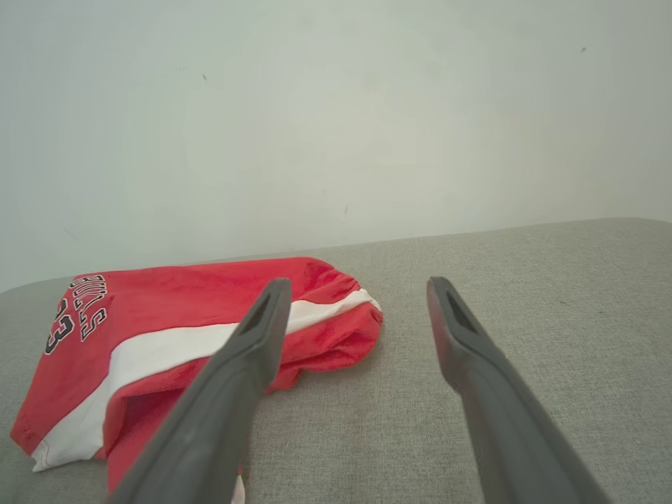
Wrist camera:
In this image, the depth of pixel 558,270 is roughly 0.31 m.
In this image, the depth of pixel 435,103 is roughly 0.50 m.
In this image, the depth of pixel 166,198 is roughly 0.65 m.
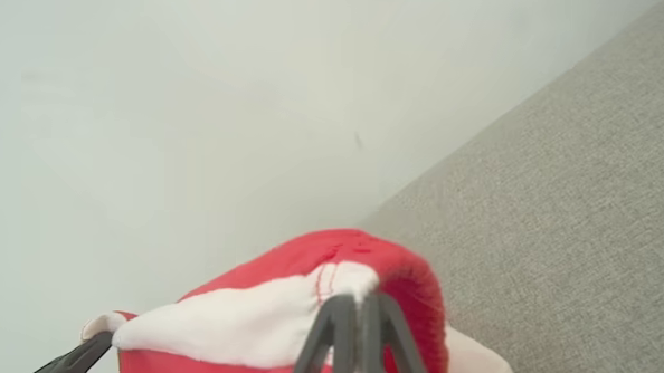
In this image, the depth of pixel 608,324 is roughly 0.17 m.
In this image, the depth of pixel 381,7 is roughly 0.48 m.
In this image, the depth of pixel 320,46 is roughly 0.49 m.
